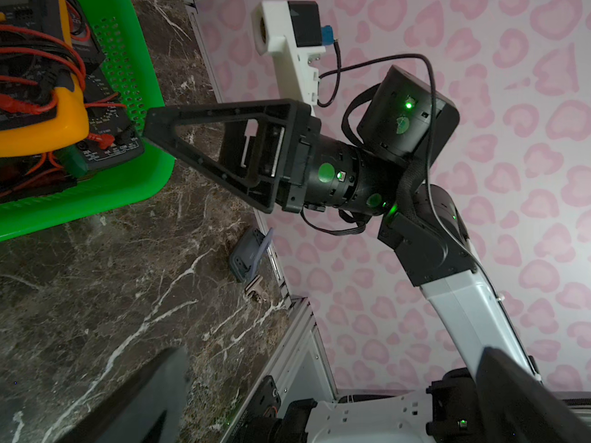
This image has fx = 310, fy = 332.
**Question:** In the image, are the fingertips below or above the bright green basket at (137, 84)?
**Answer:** below

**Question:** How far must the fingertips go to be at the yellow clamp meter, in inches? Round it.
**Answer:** approximately 11 inches

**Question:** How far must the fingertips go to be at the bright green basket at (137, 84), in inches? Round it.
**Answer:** approximately 15 inches

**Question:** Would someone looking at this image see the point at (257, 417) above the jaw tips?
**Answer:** no

